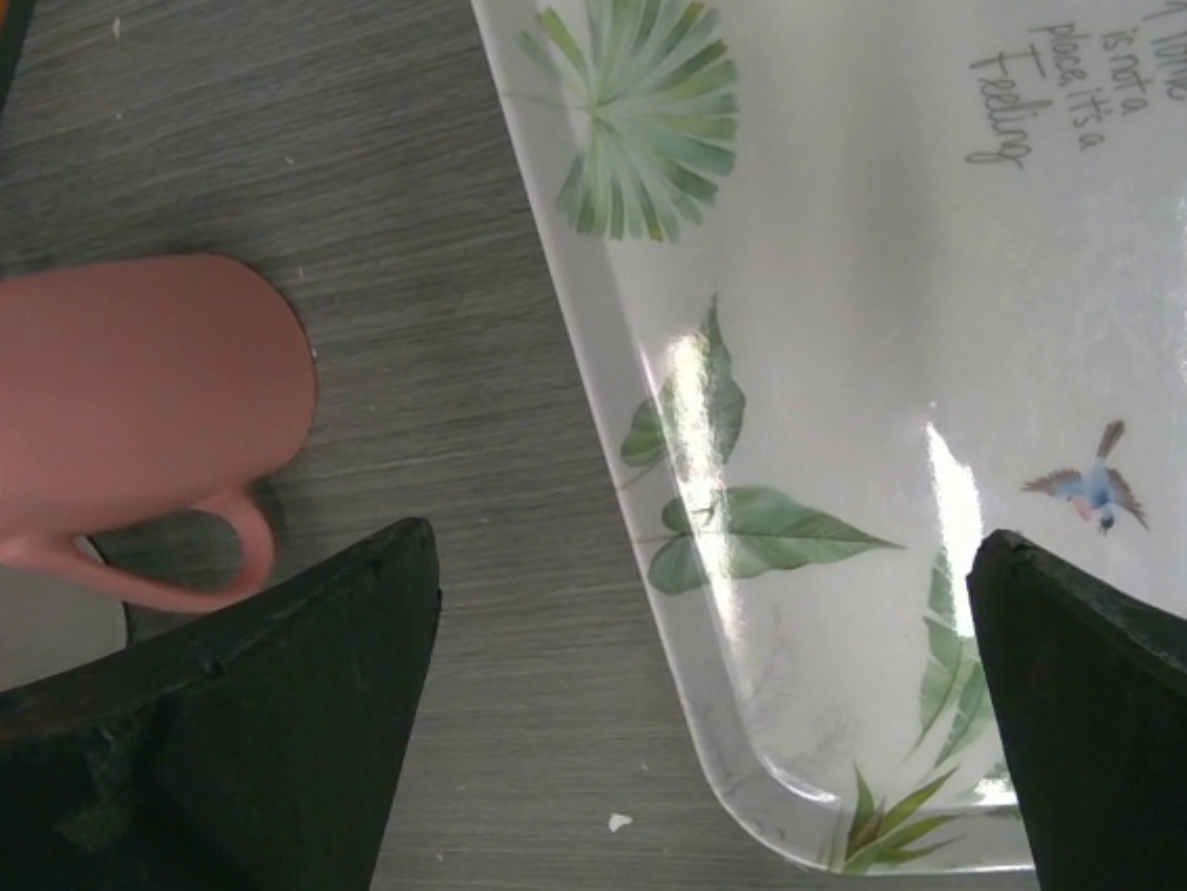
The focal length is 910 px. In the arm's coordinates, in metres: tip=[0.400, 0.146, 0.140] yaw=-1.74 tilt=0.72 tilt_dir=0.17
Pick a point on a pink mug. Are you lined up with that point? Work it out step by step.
Pink mug: pixel (78, 402)
Where the gripper would land, going straight down: (823, 421)
Offset right in the image ≈ -0.183 m
Offset up in the image ≈ 0.009 m
Image right, in the arm's axes = (cos(yaw), sin(yaw)) = (cos(-1.74), sin(-1.74)) = (-0.168, -0.986)
Image up, in the arm's axes = (-sin(yaw), cos(yaw)) = (0.986, -0.168)
Move = offset right × image right + offset up × image up = -0.183 × (-0.168, -0.986) + 0.009 × (0.986, -0.168) = (0.040, 0.179) m
Target = tip + move = (0.400, 0.146) + (0.040, 0.179) = (0.440, 0.325) m
Distance to move = √(0.040² + 0.179²) = 0.183 m
Lined up (within 0.02 m)? 0.183 ≥ 0.02, so no
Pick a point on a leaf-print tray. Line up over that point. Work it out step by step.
Leaf-print tray: pixel (1080, 234)
Where the gripper would land, going straight down: (823, 421)
Offset right in the image ≈ 0.065 m
Offset up in the image ≈ 0.052 m
Image right, in the arm's axes = (cos(yaw), sin(yaw)) = (cos(-1.74), sin(-1.74)) = (-0.168, -0.986)
Image up, in the arm's axes = (-sin(yaw), cos(yaw)) = (0.986, -0.168)
Move = offset right × image right + offset up × image up = 0.065 × (-0.168, -0.986) + 0.052 × (0.986, -0.168) = (0.040, -0.073) m
Target = tip + move = (0.400, 0.146) + (0.040, -0.073) = (0.440, 0.073) m
Distance to move = √(0.040² + (-0.073)²) = 0.083 m
Lined up to begin with (within 0.02 m)? 0.083 ≥ 0.02, so no
